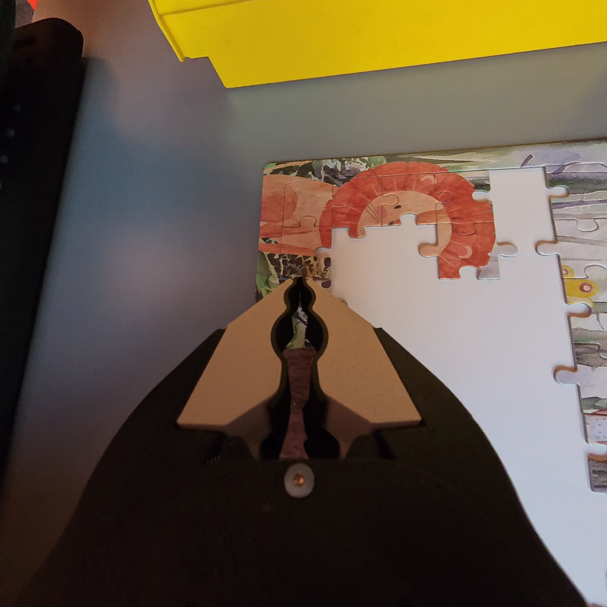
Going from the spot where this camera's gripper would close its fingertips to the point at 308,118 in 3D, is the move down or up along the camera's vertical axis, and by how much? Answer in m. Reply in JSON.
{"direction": "up", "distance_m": 0.117}

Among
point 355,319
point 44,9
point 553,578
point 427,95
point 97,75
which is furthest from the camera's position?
point 44,9

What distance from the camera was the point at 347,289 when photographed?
15.4cm

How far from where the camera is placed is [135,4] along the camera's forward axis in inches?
8.88

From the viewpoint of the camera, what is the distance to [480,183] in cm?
15.3

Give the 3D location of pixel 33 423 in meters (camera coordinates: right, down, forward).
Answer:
(-0.176, 0.078, 0.167)

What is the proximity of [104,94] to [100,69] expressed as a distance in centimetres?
2.8

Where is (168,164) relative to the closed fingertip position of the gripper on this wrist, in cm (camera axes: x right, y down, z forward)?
(-9.9, -9.0, 3.6)

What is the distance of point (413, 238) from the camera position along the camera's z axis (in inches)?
6.06

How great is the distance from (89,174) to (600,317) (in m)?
0.34

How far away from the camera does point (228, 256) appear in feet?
0.55

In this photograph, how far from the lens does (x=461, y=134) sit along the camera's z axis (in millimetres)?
161

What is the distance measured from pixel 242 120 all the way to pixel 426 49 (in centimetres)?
12.9

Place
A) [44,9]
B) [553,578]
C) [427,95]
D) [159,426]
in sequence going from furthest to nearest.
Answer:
1. [44,9]
2. [427,95]
3. [159,426]
4. [553,578]

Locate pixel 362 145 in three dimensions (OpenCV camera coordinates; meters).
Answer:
(0.039, -0.105, 0.170)

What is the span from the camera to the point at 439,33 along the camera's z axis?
0.505ft

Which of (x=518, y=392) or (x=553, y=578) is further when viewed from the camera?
(x=518, y=392)

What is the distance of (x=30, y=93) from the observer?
19.1 cm

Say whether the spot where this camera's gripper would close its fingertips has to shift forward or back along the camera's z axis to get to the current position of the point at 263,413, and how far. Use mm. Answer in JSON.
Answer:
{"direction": "back", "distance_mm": 85}

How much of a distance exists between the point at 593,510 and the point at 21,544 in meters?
0.31

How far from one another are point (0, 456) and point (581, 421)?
33.6cm

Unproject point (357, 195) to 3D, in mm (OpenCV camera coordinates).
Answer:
(35, -69, 163)

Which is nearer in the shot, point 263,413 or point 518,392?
point 263,413

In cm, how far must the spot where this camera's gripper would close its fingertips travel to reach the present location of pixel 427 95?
15.2

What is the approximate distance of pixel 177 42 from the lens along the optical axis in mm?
162

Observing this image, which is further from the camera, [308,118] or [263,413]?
[308,118]

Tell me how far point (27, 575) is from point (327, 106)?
349mm
